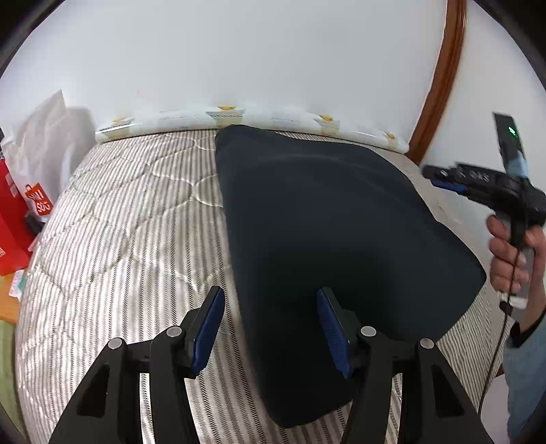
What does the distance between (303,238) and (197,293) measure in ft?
0.327

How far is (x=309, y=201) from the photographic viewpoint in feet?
0.563

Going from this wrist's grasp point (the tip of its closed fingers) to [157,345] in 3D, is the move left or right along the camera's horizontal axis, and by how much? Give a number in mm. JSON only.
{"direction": "left", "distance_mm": 41}

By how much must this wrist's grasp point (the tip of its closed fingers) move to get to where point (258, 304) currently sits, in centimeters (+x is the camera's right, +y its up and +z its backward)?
(-0.5, -0.9, 0.6)

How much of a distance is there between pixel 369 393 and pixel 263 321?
8.2 centimetres

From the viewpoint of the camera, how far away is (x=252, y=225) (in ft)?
0.518

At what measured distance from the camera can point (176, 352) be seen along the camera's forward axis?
2.52 inches

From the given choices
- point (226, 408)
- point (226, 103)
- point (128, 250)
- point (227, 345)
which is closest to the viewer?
point (226, 408)

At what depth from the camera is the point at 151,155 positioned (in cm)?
30.2

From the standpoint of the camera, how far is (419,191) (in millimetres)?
387

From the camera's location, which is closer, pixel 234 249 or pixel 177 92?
pixel 234 249

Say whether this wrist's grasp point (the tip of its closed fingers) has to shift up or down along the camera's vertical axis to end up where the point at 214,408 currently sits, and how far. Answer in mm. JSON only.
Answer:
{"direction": "down", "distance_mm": 87}

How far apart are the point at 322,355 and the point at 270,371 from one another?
0.032 metres

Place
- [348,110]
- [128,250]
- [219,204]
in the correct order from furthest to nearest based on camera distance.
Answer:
1. [348,110]
2. [219,204]
3. [128,250]

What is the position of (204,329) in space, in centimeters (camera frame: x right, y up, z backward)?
(-2.6, -4.0, -7.9)

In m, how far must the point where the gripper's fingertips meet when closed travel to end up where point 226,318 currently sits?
0.053

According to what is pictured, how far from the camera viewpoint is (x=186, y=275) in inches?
6.90

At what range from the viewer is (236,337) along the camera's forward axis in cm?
14.7

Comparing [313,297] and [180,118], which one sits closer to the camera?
[313,297]

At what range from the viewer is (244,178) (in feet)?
0.626

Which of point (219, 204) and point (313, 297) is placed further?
point (219, 204)

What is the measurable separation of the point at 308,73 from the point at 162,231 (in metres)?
0.464

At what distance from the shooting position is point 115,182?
24.5cm

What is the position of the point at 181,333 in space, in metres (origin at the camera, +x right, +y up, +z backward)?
(-0.034, -0.040, -0.071)

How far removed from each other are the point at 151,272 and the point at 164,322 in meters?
0.051

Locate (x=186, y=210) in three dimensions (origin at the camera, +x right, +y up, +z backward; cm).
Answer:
(-9.3, 2.7, -22.9)

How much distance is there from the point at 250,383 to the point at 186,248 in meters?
0.137
